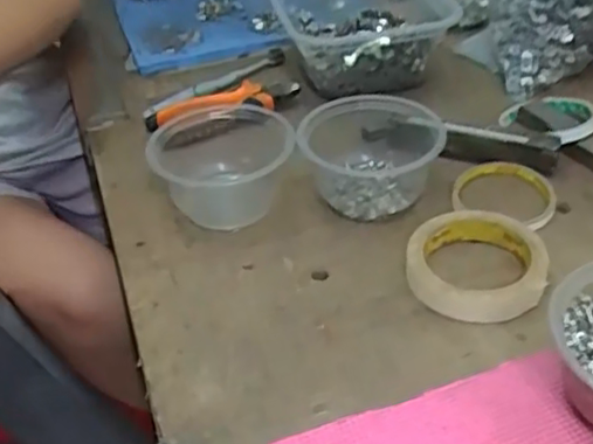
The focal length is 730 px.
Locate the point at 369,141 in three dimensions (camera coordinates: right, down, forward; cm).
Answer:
(6.5, -7.1, 65.3)

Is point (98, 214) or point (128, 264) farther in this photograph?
point (98, 214)

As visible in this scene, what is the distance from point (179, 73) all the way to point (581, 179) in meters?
0.44

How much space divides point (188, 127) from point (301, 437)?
33.7 cm

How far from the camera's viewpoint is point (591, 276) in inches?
17.19

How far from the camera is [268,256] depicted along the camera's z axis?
565 millimetres

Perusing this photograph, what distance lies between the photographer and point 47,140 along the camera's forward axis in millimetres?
932

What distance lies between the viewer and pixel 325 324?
0.51 metres

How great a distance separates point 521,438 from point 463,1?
613 mm

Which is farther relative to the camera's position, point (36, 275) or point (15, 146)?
point (15, 146)

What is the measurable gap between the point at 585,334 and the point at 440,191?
0.21 m

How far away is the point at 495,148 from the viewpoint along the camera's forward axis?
62.6cm

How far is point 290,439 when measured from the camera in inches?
16.65

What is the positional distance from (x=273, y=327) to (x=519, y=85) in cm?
39.6

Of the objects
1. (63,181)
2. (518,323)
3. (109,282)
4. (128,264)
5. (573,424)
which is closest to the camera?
(573,424)

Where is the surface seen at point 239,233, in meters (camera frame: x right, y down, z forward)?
(-0.045, 0.009, 0.586)

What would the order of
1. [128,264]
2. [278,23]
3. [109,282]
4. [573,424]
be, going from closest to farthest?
[573,424] → [128,264] → [109,282] → [278,23]

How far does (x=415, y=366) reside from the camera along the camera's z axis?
475mm

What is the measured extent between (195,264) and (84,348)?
278mm

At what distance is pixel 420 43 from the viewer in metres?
0.72

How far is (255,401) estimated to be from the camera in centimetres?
46.5

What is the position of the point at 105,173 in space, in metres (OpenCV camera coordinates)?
(-0.172, -0.044, 0.669)

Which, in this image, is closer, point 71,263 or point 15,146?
point 71,263
